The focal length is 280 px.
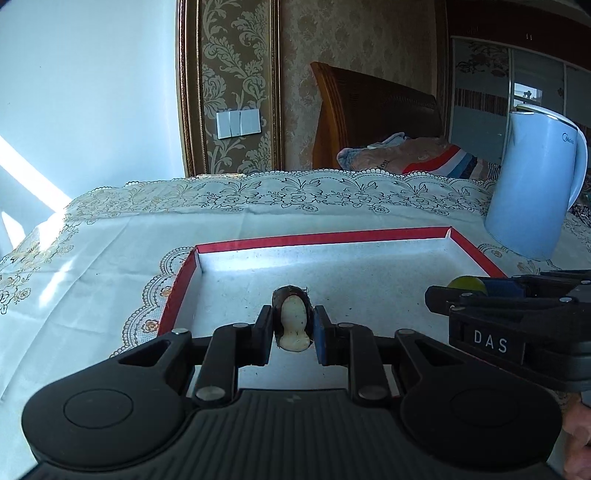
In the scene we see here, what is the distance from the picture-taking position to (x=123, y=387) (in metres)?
0.054

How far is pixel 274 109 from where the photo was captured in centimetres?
94.2

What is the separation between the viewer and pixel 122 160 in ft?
2.267

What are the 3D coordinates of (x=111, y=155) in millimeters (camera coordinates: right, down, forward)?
(-536, -268, 662)

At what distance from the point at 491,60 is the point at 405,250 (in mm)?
3673

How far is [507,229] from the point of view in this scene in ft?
1.110

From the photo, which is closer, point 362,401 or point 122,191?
point 362,401

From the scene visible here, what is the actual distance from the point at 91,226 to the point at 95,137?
0.403 m

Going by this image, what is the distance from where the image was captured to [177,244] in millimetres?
345

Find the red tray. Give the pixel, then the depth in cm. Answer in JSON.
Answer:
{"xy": [177, 288], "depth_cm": 22.7}

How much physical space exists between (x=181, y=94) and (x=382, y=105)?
3.784ft

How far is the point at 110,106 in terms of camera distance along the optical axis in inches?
23.36

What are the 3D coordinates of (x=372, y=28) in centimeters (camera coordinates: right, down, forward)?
(47.8, -130.1, 123.0)

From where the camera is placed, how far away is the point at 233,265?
293mm

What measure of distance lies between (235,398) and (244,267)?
0.240 meters

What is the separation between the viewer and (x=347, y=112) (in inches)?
44.90

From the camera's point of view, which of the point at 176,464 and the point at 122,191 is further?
the point at 122,191

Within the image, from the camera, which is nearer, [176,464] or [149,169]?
[176,464]
